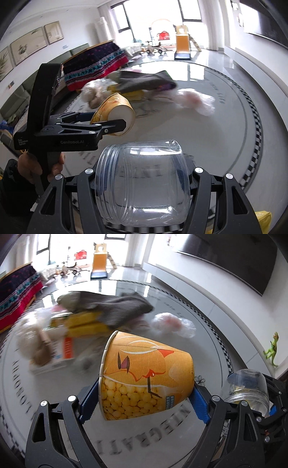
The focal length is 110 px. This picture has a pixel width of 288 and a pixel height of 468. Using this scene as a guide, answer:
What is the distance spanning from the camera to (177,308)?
0.424m

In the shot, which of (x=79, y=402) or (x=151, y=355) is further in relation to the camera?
(x=151, y=355)

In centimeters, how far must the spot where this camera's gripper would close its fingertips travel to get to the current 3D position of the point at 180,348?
17.5

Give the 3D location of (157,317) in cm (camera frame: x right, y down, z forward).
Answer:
(3.3, -8.5, 28.1)

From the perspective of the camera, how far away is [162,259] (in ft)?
5.814

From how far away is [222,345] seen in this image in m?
0.338

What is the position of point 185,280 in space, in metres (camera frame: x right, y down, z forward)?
(0.536, -0.912, 1.194)

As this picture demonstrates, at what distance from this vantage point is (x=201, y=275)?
116.1 cm

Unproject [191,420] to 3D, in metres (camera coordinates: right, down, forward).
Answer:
(0.087, 0.130, 0.161)

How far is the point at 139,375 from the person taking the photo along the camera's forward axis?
0.086m

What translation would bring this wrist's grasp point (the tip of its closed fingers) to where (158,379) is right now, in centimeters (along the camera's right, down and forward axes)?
(1.1, -1.1, -4.5)

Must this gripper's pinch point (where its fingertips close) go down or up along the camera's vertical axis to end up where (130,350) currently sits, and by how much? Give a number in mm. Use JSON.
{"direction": "up", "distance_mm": 35}

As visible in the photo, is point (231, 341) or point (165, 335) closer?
point (165, 335)

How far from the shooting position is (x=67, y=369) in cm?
17.2

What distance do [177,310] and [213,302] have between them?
2.698 feet

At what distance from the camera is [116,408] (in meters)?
0.081

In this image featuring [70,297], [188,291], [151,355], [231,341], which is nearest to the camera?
[151,355]

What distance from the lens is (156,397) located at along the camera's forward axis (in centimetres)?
8.3

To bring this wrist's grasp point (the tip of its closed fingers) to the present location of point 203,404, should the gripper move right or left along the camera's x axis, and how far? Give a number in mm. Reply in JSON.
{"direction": "right", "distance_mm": 46}

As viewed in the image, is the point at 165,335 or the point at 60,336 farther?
the point at 165,335

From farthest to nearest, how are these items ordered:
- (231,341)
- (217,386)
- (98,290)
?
(231,341)
(98,290)
(217,386)

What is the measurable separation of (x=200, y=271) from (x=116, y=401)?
177.6cm

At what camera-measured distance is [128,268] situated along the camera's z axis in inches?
105.38

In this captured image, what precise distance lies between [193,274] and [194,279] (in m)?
0.081

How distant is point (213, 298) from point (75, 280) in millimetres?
2375

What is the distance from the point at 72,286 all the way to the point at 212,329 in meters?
0.683

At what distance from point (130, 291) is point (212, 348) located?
1.300ft
